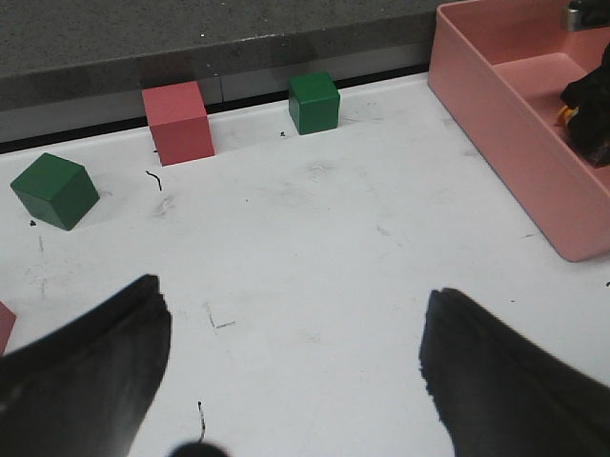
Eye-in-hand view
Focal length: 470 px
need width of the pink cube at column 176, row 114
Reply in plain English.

Width-wise, the pink cube at column 176, row 114 comes in at 56mm.

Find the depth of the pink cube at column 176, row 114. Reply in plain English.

From where the picture was taken, the pink cube at column 176, row 114 is about 478mm away.

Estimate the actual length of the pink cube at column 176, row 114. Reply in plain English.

The longest visible dimension of the pink cube at column 176, row 114 is 81mm.

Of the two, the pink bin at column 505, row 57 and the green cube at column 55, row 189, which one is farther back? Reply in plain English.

Of the pink bin at column 505, row 57 and the green cube at column 55, row 189, the one sitting further away is the pink bin.

